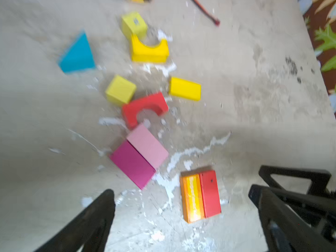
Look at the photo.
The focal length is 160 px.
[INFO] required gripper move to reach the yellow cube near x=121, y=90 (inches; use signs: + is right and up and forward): (-3.5, 0.6, 5.7)
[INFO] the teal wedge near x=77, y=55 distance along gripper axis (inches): 6.1
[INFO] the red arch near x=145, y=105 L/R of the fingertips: left
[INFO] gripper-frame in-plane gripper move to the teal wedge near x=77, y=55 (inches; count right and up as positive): (-5.6, 2.2)
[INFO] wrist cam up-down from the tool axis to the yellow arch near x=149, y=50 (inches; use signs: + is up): 2.2
